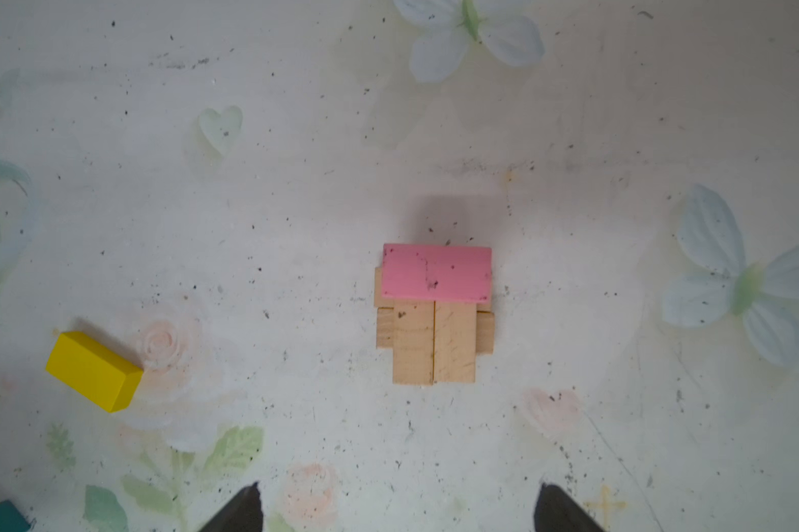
range to the pink block at [424, 272] (cm):
18.9
the pink block at [424, 272] width (real) (cm):
2.8
est. length of the pink block at [424, 272] (cm):
6.0
estimated depth of the yellow block at [84, 365] (cm):
24.5
